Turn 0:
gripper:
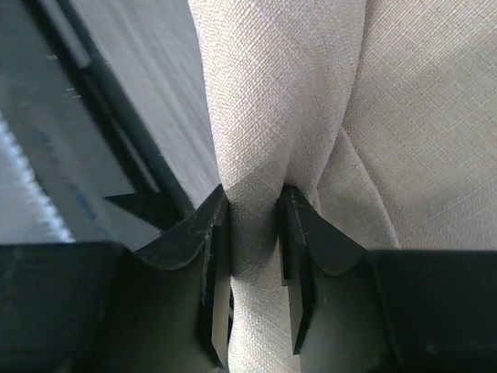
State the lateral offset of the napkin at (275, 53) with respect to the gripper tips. 5 millimetres to the right
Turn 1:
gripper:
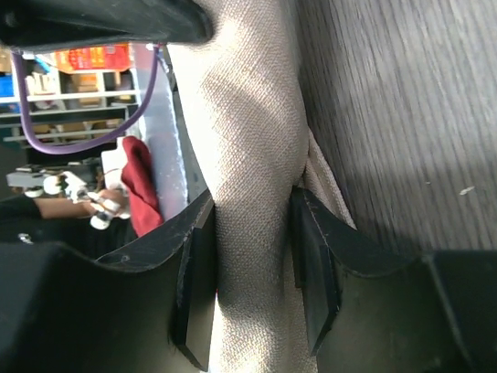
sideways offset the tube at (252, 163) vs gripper 2 millimetres to the left
